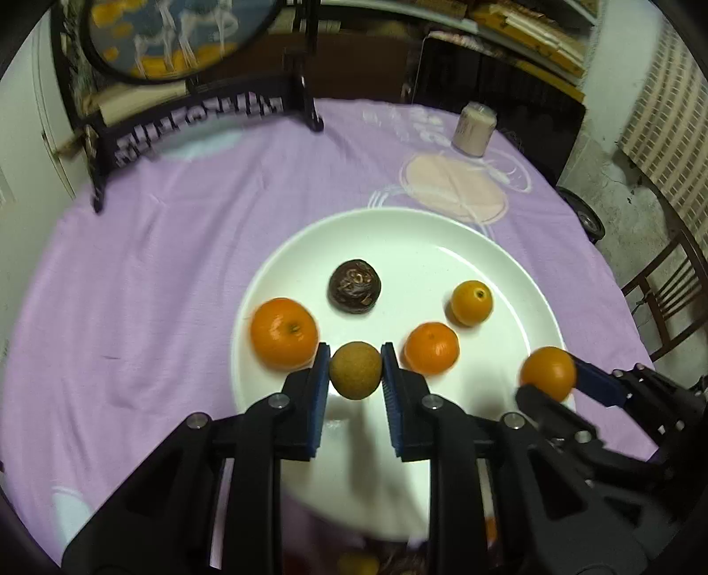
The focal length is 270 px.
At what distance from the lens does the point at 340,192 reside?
298mm

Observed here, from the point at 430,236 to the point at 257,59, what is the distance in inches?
40.33

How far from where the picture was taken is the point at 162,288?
197mm

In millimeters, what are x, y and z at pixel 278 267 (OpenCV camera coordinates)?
(-54, -9, 190)

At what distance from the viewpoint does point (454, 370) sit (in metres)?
0.188

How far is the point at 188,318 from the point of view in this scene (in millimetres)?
185

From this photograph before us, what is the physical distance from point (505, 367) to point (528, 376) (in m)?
0.077

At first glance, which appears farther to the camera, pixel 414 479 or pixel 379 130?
pixel 379 130

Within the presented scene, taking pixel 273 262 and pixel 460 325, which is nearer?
pixel 273 262

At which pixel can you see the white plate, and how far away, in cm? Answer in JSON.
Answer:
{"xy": [522, 283], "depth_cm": 21.7}

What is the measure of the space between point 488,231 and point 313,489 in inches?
12.07

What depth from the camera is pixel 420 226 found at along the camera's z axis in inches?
9.57

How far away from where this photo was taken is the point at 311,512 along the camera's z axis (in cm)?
12.2

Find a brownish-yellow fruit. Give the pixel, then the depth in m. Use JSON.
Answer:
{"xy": [355, 370], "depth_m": 0.107}

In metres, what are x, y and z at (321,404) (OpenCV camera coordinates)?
(-0.012, 0.044, 0.089)

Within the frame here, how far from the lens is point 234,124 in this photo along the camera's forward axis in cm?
37.3

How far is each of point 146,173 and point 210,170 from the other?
0.113 m

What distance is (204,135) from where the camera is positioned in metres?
0.355

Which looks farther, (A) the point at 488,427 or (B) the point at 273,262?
(B) the point at 273,262
